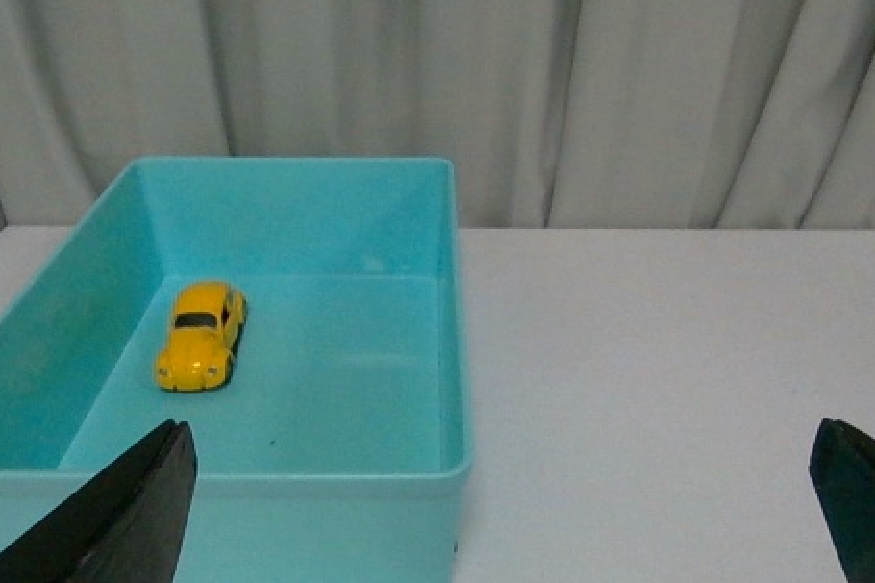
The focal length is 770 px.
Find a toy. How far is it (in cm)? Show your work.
Pixel: (202, 333)
Edges: (170, 330), (236, 346)
Span in pixels = √((236 − 170)² + (346 − 330)²) = 68 px
Real span ≈ 4.3 cm
Distance from the camera = focal length × real span / span in pixels = 770 × 4.3 / 68 = 48.7 cm
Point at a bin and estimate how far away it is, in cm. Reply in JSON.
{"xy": [387, 545], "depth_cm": 32.9}
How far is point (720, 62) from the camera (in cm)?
58.6
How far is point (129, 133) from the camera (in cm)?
62.0
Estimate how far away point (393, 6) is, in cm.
57.4
